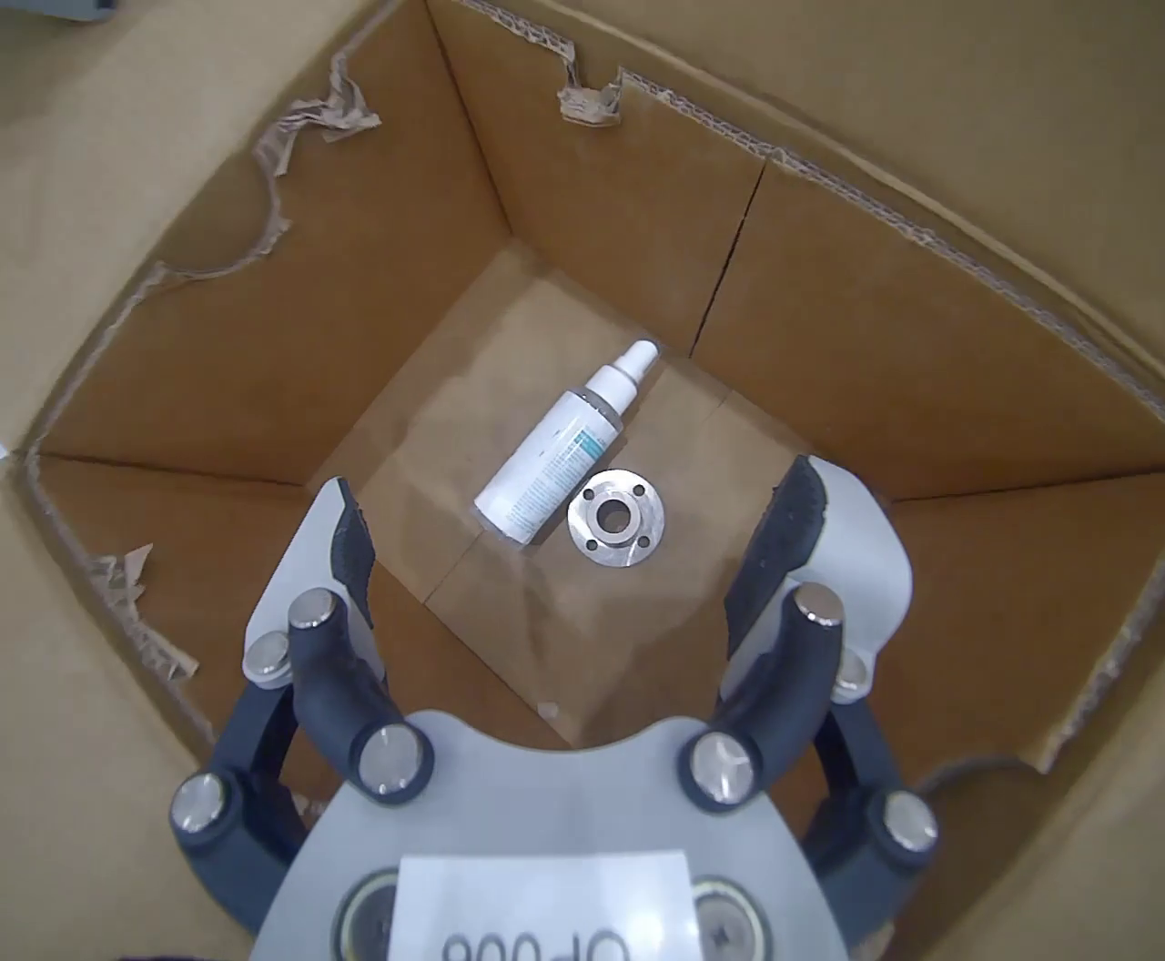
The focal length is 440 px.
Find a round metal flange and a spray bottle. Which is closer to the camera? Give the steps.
Round metal flange: at (618, 516), depth: about 26.1 cm
Spray bottle: at (555, 449), depth: about 23.4 cm
Compare the depths: 23.4 < 26.1
Closer: spray bottle
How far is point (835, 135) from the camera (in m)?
0.11
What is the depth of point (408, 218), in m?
0.21
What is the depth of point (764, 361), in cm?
20.8
